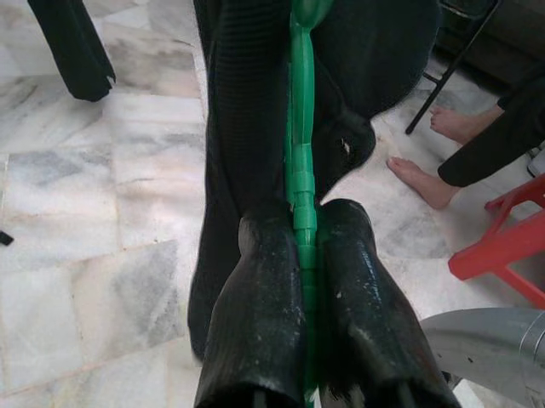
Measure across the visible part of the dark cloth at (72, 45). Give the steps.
True size ≈ 12.1 cm
Endpoints: (52, 55), (97, 35)
Size in pixels = √((97 − 52)² + (55 − 35)²) = 49 px
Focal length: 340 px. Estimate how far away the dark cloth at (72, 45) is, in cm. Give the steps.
Depth = focal length × true size / size in pixels = 340 × 12.1 / 49 = 84.0 cm
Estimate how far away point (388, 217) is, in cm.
101.4
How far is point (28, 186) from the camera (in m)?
0.873
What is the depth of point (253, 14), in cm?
8.3
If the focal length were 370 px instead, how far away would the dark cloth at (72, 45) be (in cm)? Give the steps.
Depth = focal length × true size / size in pixels = 370 × 12.1 / 49 = 91.4 cm
